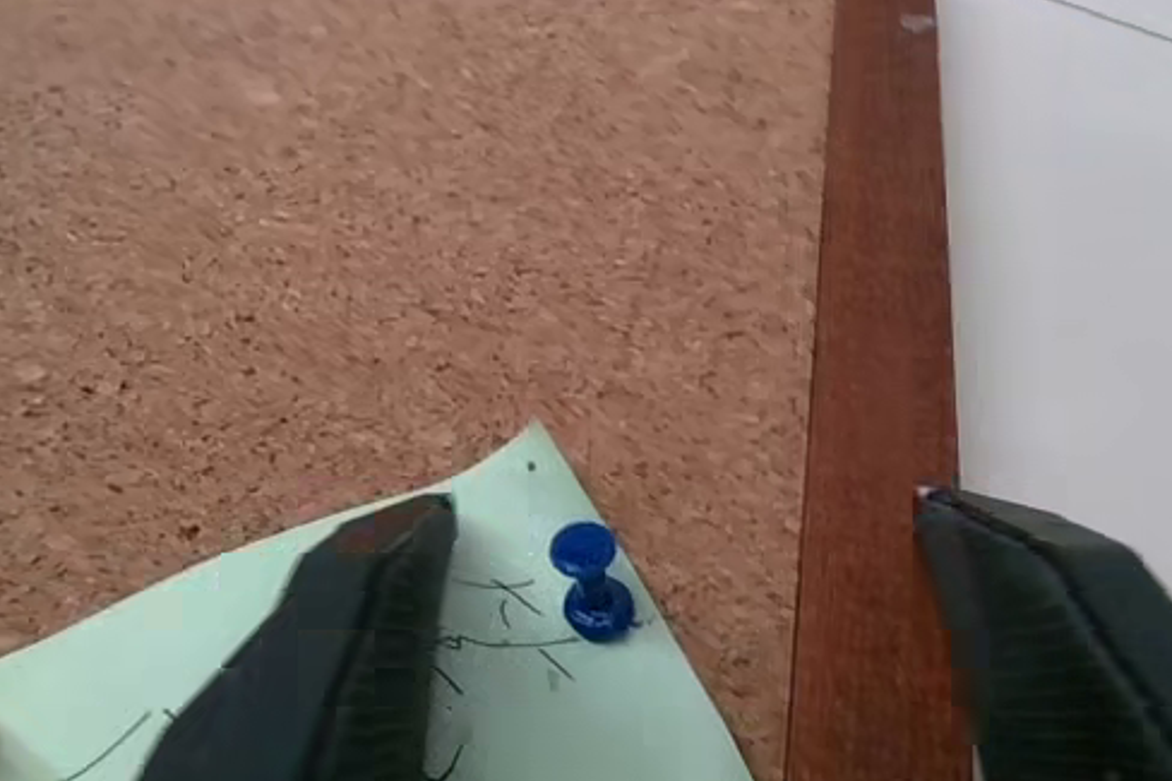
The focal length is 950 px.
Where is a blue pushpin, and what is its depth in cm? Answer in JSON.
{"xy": [596, 606], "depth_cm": 10.1}
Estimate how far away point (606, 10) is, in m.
0.176
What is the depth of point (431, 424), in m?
0.119
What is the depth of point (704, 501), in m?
0.113
